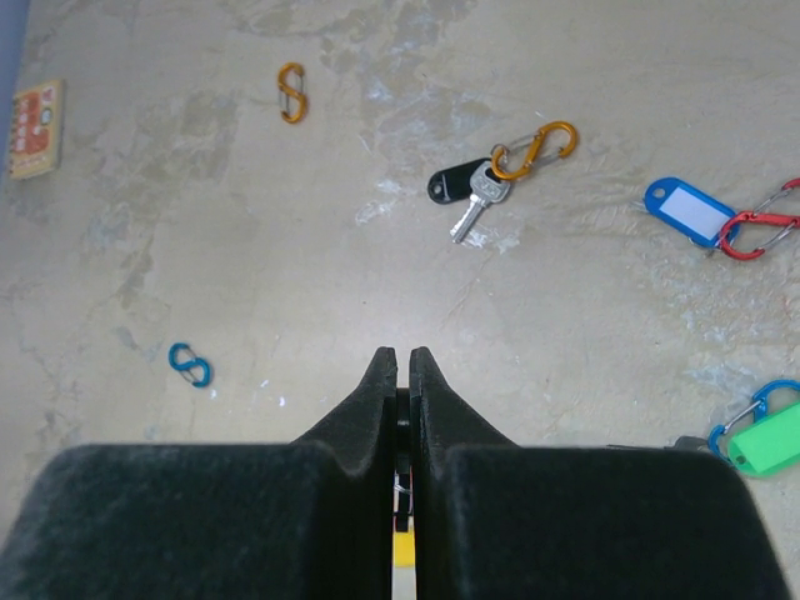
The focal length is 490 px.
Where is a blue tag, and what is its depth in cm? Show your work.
Location: (688, 209)
Opposite edges: (647, 188), (720, 229)
Size in pixels = √((720 − 647)² + (229 − 188)²) = 84 px
Real size ≈ 4.1 cm
Depth = focal length × real size / size in pixels = 490 × 4.1 / 84 = 23.9 cm
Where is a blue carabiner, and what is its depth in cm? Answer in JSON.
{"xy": [759, 406], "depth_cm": 23.0}
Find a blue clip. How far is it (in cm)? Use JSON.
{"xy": [195, 363], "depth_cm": 40.1}
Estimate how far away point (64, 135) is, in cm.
53.8
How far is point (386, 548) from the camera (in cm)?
6.8
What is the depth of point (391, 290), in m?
0.331
